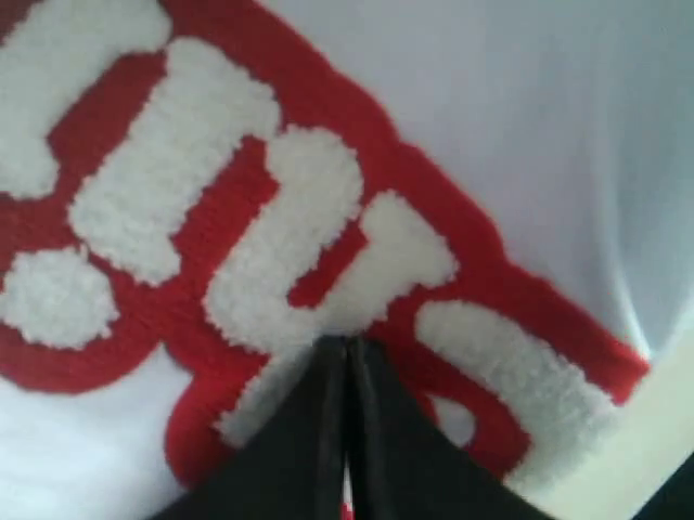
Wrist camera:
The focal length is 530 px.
Query: Give the 3D distance separating pixel <229, 406> and pixel <104, 339>. [cm]
Result: 2.8
Query: What depth would a depth sensor at the camera report for the red-edged lettering at <272, 216> in cm?
Result: 9.8
Query: depth from camera for pixel <45, 129>
[cm]
Result: 8.3
Query: For this image, determine the depth of pixel <255, 187>. [cm]
Result: 9.5
Query: Please compute the straight-line distance between pixel <45, 129> and the red-edged lettering at <272, 216>. [cm]
Result: 3.8
Query: How far is pixel <532, 153> from where the picture was taken in cm?
Result: 10.8
